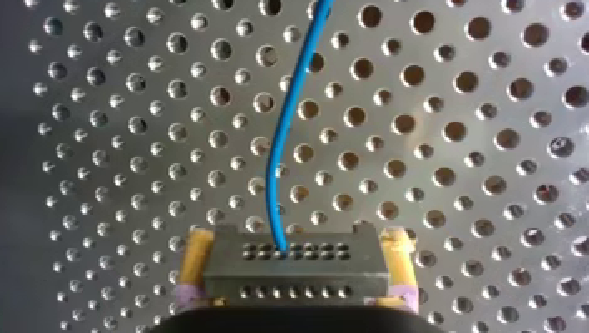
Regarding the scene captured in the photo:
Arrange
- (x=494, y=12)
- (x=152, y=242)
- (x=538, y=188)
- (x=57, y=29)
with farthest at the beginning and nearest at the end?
(x=152, y=242)
(x=57, y=29)
(x=538, y=188)
(x=494, y=12)

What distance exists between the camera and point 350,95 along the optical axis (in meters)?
0.208

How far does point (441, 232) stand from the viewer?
220 mm

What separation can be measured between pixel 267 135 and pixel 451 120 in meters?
0.078

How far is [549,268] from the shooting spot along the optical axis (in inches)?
8.47

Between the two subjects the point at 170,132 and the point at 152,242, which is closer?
the point at 170,132

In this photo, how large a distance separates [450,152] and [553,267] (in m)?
0.068

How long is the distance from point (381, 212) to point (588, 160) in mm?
83

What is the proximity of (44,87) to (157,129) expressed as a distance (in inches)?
2.40

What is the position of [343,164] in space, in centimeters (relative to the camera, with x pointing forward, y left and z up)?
(22.2, -2.2, 0.1)

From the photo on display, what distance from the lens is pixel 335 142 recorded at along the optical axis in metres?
0.217

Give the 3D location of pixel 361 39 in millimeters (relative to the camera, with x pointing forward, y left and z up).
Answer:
(200, -27, 50)

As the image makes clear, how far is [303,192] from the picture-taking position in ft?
0.763

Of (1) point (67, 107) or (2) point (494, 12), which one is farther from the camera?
(1) point (67, 107)

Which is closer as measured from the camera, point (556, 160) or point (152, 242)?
point (556, 160)

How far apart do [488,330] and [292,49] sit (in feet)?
0.510

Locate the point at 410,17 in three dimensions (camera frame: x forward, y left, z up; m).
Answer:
(0.193, -0.044, 0.057)

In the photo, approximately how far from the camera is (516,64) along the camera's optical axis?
190 mm

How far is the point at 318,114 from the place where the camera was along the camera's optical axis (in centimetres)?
21.4

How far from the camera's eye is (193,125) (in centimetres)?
22.8

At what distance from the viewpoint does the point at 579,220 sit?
0.205 meters

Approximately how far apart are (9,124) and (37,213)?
49 millimetres

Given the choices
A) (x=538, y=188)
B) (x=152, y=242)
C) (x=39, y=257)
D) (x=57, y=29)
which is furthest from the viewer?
(x=39, y=257)
